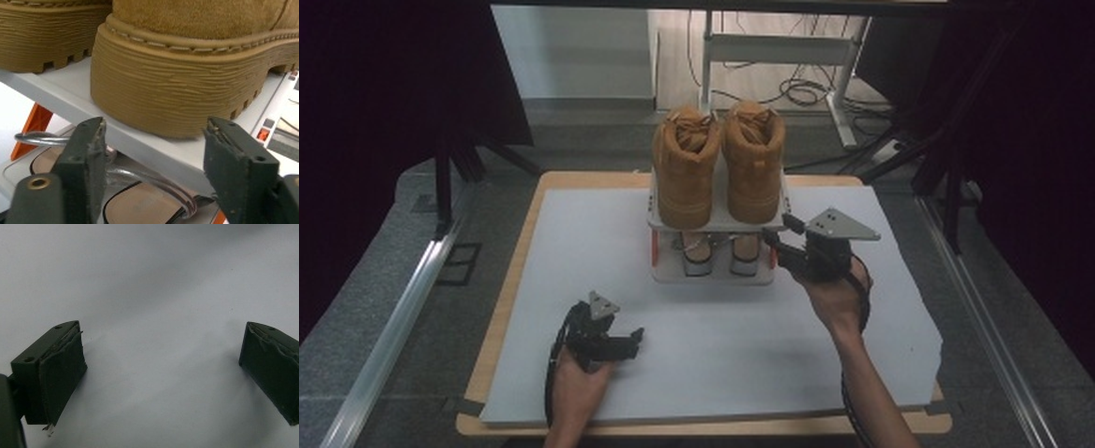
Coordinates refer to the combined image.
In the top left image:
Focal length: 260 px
What is the Euclidean distance between the surface at (x=252, y=99) and the sandal seen at (x=137, y=211)?
(A) 0.031 metres (B) 0.063 metres (C) 0.128 metres
C
Looking at this photo, is the surface at (x=142, y=13) farther from the camera than the sandal seen at (x=137, y=211)?
(A) No (B) Yes
A
Relative to the surface at (x=276, y=179), how far back does the surface at (x=152, y=75) sit?
(A) 0.138 metres (B) 0.045 metres (C) 0.026 metres (D) 0.079 metres
B
How far from the camera would you say the surface at (x=53, y=34) is?
(A) 0.284 metres (B) 0.164 metres
B
I need to know which of the surface at (x=77, y=40) and the surface at (x=276, y=186) is farther from the camera.
(A) the surface at (x=77, y=40) (B) the surface at (x=276, y=186)
A
how far the surface at (x=53, y=34) from the surface at (x=77, y=40)
0.023 metres
